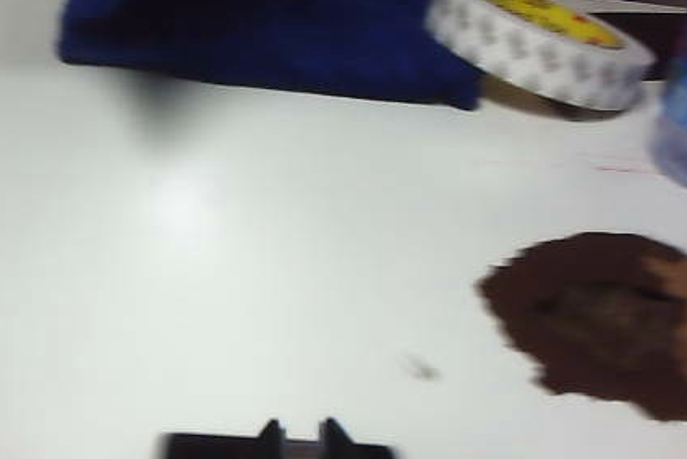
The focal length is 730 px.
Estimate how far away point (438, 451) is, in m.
0.184
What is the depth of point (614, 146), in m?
0.344
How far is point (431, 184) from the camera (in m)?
0.288
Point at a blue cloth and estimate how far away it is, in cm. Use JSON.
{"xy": [248, 17], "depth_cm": 37.2}
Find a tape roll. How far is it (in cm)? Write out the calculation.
Position in the image: (538, 39)
Edge pixels: (431, 0), (640, 86)
Size in pixels = √((640 − 431)² + (86 − 0)²) = 226 px
True size ≈ 11.0 cm
Depth = focal length × true size ÷ size in pixels = 730 × 11.0 ÷ 226 = 35.5 cm
